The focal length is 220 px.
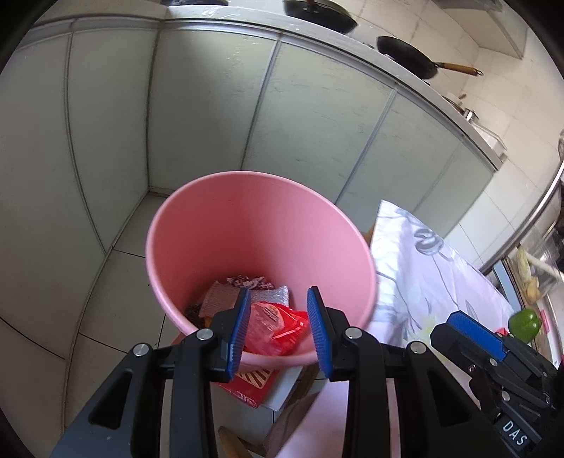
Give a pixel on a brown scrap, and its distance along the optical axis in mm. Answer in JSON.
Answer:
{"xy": [218, 299], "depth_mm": 317}

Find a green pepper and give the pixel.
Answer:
(525, 324)

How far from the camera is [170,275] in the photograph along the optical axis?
0.181 meters

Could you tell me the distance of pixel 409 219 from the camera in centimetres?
31.4

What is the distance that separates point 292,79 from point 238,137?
0.263 metres

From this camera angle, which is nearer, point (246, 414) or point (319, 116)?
point (246, 414)

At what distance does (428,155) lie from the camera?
0.671 m

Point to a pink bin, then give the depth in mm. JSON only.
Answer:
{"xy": [247, 225], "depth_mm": 308}

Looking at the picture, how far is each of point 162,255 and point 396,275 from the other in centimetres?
23.8

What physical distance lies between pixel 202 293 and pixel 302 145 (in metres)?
0.576

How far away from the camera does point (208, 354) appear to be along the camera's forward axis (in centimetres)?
7.2

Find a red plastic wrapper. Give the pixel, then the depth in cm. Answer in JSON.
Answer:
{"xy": [273, 329], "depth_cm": 22.7}

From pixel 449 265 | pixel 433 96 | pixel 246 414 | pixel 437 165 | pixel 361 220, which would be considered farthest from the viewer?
pixel 361 220

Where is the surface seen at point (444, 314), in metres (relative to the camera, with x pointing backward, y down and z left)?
(-0.216, 0.100, -0.218)

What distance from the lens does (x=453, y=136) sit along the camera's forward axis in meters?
0.588

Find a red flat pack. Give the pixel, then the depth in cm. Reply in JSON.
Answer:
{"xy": [253, 382], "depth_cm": 29.8}

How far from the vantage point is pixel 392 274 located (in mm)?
220

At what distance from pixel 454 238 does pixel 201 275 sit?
127.9 centimetres

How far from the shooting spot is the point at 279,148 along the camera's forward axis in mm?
689

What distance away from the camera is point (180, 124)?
601 mm

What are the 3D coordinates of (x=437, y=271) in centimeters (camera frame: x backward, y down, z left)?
(-27.2, 5.1, -24.4)
